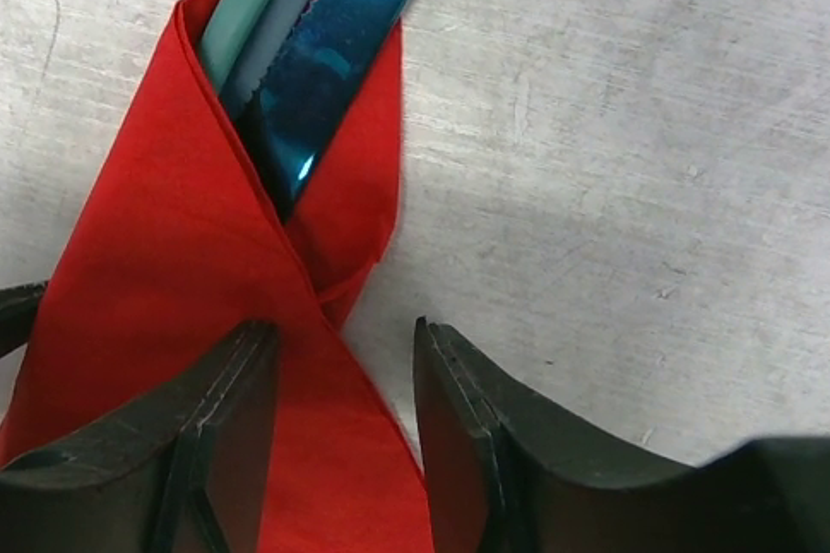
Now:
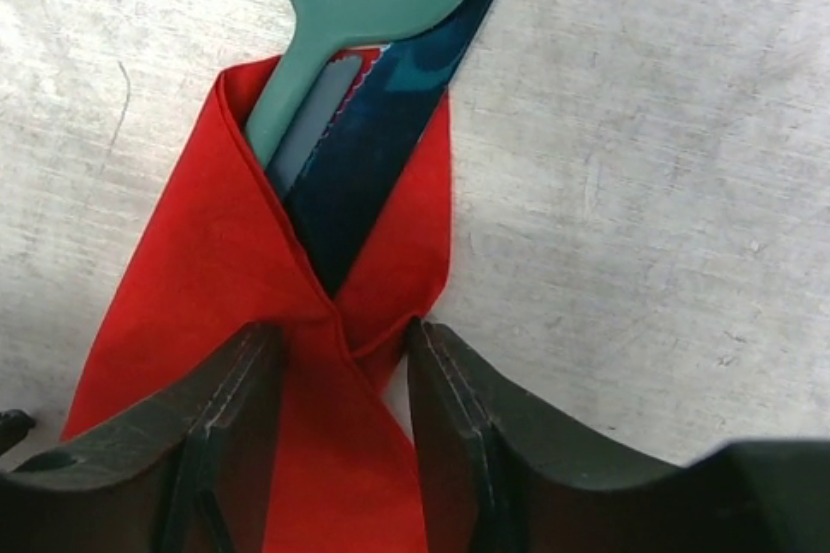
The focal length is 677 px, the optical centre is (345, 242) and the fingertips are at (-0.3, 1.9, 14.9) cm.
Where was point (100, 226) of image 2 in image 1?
[39, 152]
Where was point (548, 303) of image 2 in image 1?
[481, 232]
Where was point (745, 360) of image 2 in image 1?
[684, 293]
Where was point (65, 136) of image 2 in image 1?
[1, 59]
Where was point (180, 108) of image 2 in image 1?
[109, 29]
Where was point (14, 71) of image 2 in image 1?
out of view
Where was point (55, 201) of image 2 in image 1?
out of view
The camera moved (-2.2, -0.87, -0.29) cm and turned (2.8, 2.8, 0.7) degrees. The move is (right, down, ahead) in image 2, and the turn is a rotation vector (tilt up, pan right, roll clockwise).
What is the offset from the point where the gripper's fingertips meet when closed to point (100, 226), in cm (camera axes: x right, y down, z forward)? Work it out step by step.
Match in image 1: (39, 152)
Lens distortion: small
Corrected for the turn = (39, 152) rotated by (-2.8, -2.8, -0.7) degrees = (-1, 188)
Parallax in x = -1 − 100 = -101 px
Pixels from centre = -1 − 345 = -346 px
Depth = (focal length × move right − pixels from centre × move ahead) ÷ parallax = (677 × (-2.2) − (-346) × (-0.29)) ÷ (-101) = (-1489.4 − 100.34) ÷ (-101) = -1589.74 ÷ (-101) = 15.7 cm
Right of the camera = (x − centre x) × depth ÷ focal length = (100 − 345) × 15.7 ÷ 677 = -5.7 cm
Down from the camera = (y − centre y) × depth ÷ focal length = (226 − 242) × 15.7 ÷ 677 = -0.4 cm
Offset = (right, down, depth) − fingertips = (-5.7, -0.4, 15.7) − (-0.3, 1.9, 14.9) = (-5.4, -2.3, 0.8) cm
Between the fingers? no
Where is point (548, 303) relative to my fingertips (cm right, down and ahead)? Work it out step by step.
Match in image 1: (481, 232)
Lens distortion: small
Corrected for the turn = (481, 232) rotated by (-2.8, -2.8, -0.7) degrees = (447, 264)
Parallax in x = 447 − 548 = -101 px
Pixels from centre = 447 − 345 = 102 px
Depth = (focal length × move right − pixels from centre × move ahead) ÷ parallax = (677 × (-2.2) − 102 × (-0.29)) ÷ (-101) = (-1489.4 − (-29.58)) ÷ (-101) = -1459.82 ÷ (-101) = 14.5 cm
Right of the camera = (x − centre x) × depth ÷ focal length = (548 − 345) × 14.5 ÷ 677 = 4.3 cm
Down from the camera = (y − centre y) × depth ÷ focal length = (303 − 242) × 14.5 ÷ 677 = 1.3 cm
Offset = (right, down, depth) − fingertips = (4.3, 1.3, 14.5) − (-0.3, 1.9, 14.9) = (4.6, -0.6, -0.4) cm
Between the fingers? maybe
